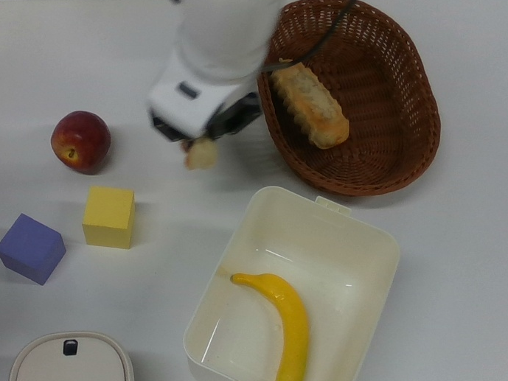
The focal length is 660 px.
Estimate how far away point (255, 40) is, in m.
0.566
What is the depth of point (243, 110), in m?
0.774
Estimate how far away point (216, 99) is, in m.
0.630
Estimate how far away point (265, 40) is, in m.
0.580
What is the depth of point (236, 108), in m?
0.705
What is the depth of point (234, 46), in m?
0.568
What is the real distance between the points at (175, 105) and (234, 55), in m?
0.079
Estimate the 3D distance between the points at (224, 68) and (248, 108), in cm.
16.8
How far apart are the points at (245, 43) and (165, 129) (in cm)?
21.8
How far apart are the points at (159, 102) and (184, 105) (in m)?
0.024
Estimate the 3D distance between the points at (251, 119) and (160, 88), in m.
0.180
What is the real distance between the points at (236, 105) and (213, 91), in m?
0.075
